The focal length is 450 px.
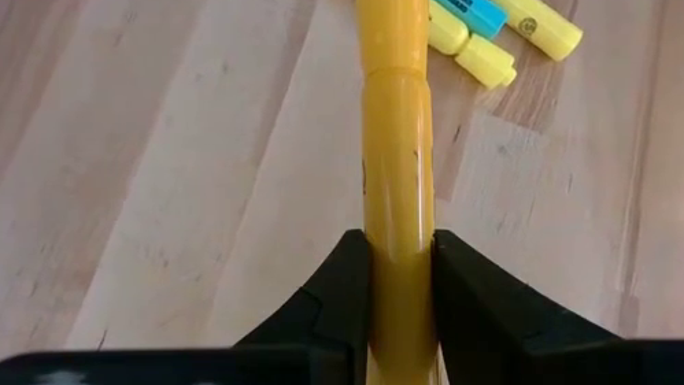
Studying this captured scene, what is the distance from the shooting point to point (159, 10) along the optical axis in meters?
0.20

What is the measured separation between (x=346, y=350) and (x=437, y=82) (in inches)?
7.02

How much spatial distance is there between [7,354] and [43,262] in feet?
0.11

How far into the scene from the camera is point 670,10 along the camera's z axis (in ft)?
0.81

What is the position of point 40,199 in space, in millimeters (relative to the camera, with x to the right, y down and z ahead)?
(-117, 3, 178)

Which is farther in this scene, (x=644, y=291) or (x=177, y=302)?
(x=644, y=291)

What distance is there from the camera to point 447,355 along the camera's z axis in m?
0.09

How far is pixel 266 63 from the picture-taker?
0.658ft

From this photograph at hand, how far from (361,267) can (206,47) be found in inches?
5.92

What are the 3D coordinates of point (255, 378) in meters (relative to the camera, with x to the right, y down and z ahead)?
(-0.007, 0.015, 0.036)

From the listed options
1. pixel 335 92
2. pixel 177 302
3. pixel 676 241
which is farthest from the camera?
pixel 676 241

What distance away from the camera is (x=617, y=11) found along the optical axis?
0.24 metres

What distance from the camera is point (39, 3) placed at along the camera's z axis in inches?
7.37

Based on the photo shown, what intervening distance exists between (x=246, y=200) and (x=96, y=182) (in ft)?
0.19

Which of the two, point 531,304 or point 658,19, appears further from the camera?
point 658,19

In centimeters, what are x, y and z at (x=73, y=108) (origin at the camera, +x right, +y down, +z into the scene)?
(-10.8, -3.4, 18.4)

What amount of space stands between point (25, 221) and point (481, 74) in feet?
0.66

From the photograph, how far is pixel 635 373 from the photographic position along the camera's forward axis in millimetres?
37

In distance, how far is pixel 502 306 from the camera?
0.224 ft

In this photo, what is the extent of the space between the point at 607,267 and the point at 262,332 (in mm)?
212

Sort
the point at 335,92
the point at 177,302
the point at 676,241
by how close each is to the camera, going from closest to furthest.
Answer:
the point at 177,302 → the point at 335,92 → the point at 676,241

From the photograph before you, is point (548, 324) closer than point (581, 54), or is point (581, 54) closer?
point (548, 324)

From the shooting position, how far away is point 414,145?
9.5cm
